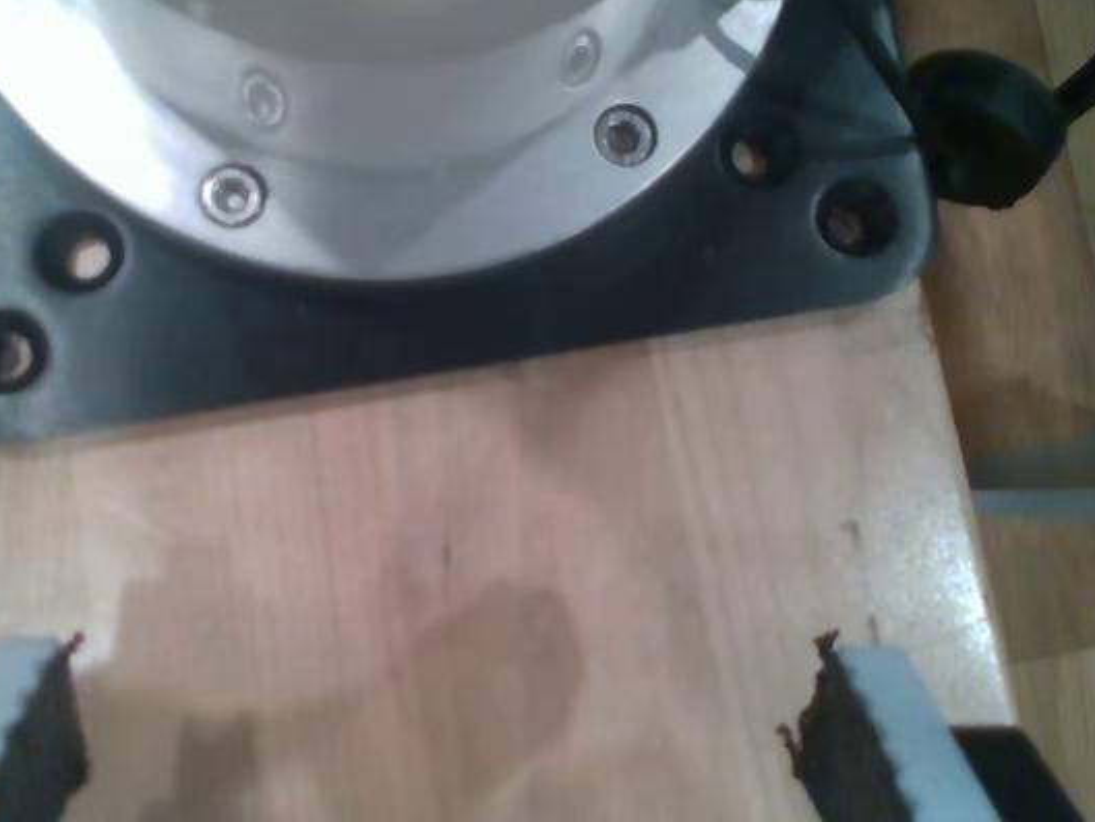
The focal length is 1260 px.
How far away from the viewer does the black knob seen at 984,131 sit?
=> 0.191 metres
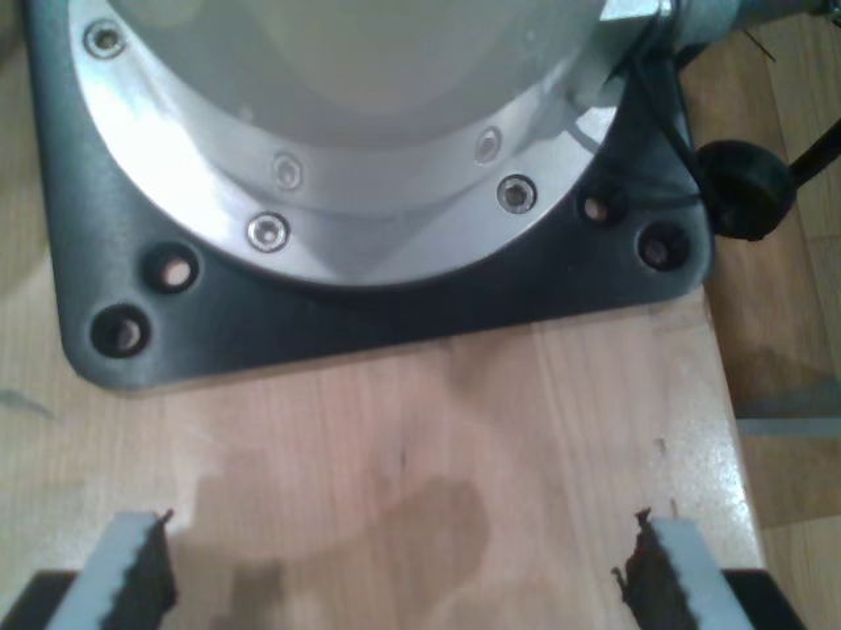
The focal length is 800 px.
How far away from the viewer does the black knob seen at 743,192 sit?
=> 0.191 metres
